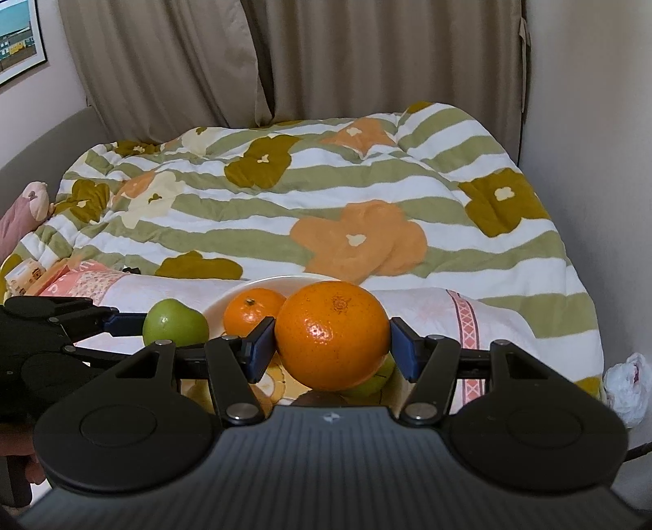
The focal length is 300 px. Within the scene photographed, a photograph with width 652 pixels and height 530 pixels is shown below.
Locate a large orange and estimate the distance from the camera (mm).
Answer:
[332,335], 118 mm

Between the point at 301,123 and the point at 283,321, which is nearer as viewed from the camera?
the point at 283,321

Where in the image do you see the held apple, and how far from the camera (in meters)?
[173, 321], 0.189 meters

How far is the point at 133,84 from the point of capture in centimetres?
114.6

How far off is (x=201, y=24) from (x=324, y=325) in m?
1.297

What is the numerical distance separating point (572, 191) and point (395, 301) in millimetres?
837

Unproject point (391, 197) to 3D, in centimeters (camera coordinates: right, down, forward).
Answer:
(14.3, -12.3, 68.7)

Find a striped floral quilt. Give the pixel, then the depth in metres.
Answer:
[326, 195], 0.733 metres

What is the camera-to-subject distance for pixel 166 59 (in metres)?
1.027

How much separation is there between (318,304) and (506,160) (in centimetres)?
81.6

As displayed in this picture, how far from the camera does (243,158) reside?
3.165 ft

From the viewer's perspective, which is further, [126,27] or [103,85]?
[103,85]

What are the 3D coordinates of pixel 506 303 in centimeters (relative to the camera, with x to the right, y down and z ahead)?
(28.5, 8.4, 42.5)

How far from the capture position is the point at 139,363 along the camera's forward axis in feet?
0.238

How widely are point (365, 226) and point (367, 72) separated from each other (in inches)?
30.57

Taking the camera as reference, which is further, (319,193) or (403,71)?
(403,71)

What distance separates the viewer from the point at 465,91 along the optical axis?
1031 millimetres

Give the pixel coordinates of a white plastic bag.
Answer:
[627,383]

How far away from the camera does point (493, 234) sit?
0.570 metres

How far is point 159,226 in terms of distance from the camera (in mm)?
784

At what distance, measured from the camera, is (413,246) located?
574mm
